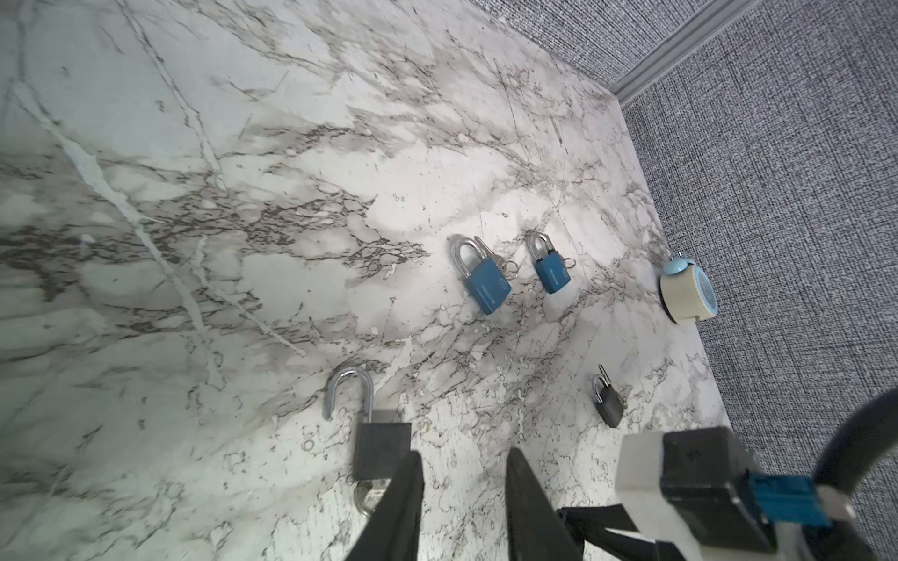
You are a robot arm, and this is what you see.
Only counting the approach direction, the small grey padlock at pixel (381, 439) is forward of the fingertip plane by 6.7 centimeters.
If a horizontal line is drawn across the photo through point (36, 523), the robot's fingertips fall above it.
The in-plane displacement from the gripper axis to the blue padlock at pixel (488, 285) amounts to 2.5 centimeters to the right and 3.0 centimeters down.
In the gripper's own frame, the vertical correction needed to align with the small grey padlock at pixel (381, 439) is 7.0 centimeters down.
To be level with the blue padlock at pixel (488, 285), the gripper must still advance 17.7 centimeters.
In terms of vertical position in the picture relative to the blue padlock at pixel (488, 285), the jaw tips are further down.
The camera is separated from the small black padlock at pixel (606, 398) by 33.0 centimeters.
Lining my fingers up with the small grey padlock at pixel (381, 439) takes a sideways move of 4.6 centimeters to the left.
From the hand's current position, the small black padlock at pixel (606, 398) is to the right.
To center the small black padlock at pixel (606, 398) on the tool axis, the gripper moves 15.4 centimeters to the right and 15.8 centimeters down.
